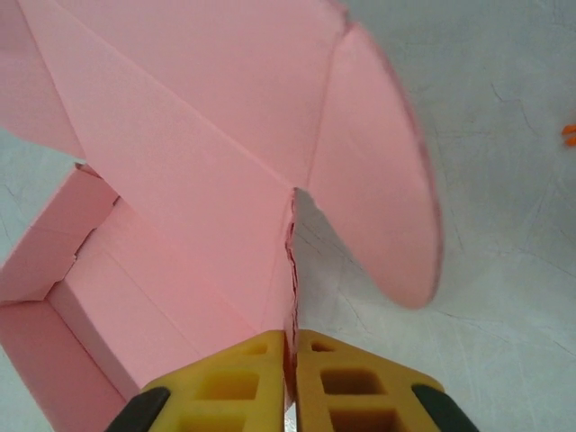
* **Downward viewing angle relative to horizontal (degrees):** 70 degrees
